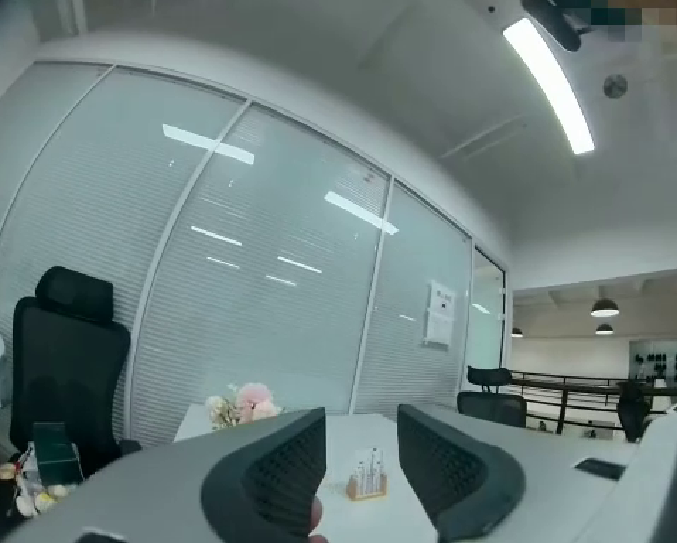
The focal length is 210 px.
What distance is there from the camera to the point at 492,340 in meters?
1.97

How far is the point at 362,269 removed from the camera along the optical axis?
1.26 meters

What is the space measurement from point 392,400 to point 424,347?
0.45 m

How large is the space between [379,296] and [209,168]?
3.823 feet

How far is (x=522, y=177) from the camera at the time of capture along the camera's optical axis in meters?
2.05

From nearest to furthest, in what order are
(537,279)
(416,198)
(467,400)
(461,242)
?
(467,400) < (416,198) < (461,242) < (537,279)

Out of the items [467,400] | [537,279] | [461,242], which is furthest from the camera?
[537,279]

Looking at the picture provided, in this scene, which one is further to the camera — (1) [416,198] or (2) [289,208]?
(1) [416,198]

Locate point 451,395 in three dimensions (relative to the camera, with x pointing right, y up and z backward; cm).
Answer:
(93.0, -102.5, -143.5)

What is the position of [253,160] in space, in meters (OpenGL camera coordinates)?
(-0.465, 0.605, -1.097)

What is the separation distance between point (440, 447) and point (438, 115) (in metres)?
2.51

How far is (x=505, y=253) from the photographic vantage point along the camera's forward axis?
7.698 feet

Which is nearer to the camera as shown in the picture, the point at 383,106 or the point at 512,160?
the point at 383,106

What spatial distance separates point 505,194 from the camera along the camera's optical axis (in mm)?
2431

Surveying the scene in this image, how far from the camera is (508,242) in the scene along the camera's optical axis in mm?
2465

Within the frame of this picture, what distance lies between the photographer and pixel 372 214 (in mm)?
1385

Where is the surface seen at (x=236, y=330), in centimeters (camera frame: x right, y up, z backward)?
(-46.0, -25.2, -90.1)

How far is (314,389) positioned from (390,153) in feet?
5.82

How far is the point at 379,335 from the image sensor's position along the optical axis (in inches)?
48.22

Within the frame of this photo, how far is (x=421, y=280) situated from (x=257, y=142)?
1.38 metres

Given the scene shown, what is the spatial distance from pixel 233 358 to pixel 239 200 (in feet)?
2.46

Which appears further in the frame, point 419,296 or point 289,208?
point 419,296

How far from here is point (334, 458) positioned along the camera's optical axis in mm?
548
